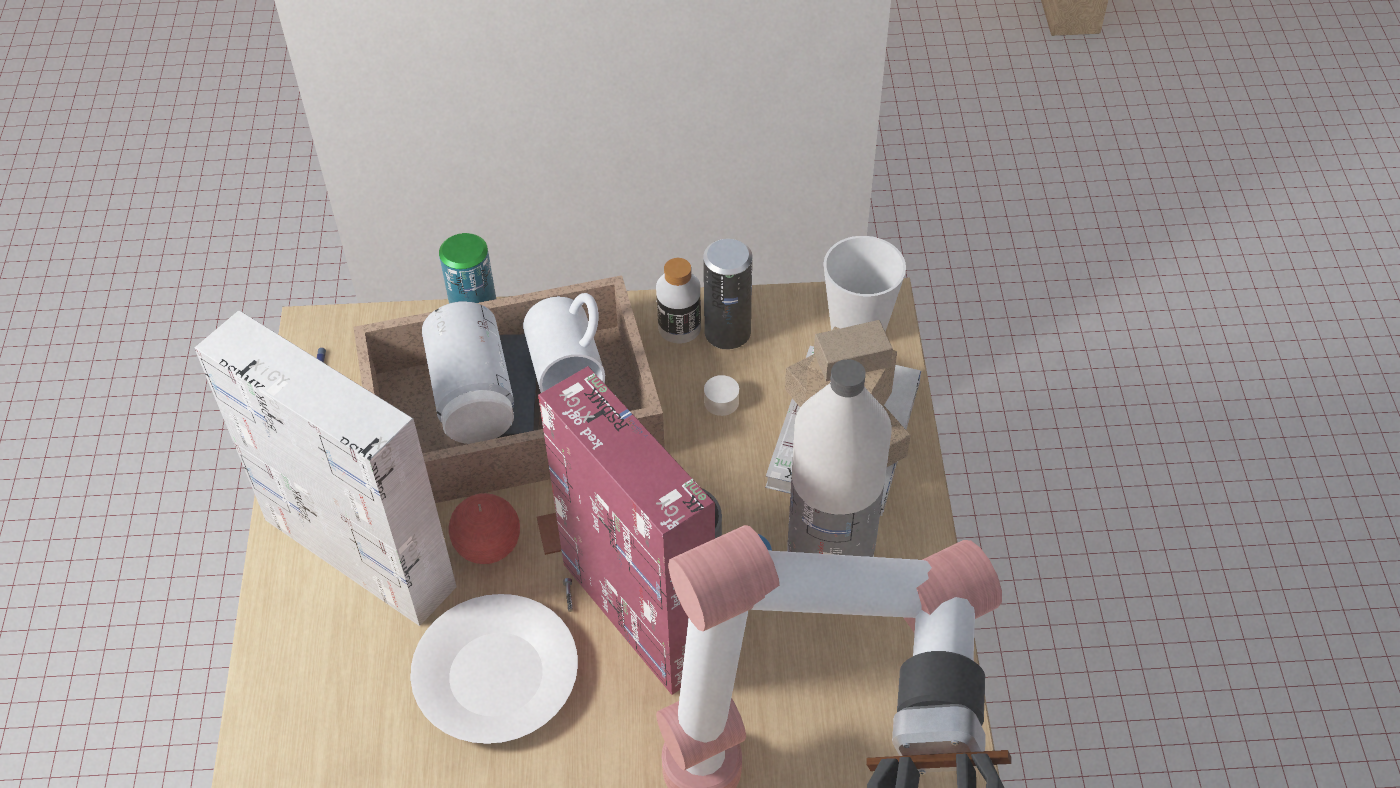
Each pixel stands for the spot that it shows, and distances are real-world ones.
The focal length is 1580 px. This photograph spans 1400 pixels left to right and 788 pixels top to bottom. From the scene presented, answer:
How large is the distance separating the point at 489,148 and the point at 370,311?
0.39 m

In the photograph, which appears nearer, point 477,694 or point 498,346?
point 477,694

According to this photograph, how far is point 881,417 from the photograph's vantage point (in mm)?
1415

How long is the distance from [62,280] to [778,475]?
1.89 metres

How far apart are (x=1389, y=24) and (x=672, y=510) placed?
2.75 m

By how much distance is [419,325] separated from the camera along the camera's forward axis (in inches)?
68.11

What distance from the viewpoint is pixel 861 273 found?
5.883 feet

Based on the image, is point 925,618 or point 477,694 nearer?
point 925,618

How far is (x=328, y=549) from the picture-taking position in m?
1.59

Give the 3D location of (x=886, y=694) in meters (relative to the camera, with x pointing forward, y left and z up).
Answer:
(1.525, -0.180, -0.290)

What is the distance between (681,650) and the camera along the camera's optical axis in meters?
1.47

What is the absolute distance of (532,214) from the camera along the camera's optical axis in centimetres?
223.1

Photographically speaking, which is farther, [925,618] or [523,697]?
[523,697]

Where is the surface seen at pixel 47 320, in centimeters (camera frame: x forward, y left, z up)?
(294.4, 121.6, 13.7)

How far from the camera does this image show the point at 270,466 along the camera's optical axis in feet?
5.01

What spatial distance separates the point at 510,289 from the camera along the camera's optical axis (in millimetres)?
2353

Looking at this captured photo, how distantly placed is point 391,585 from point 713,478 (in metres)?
0.36
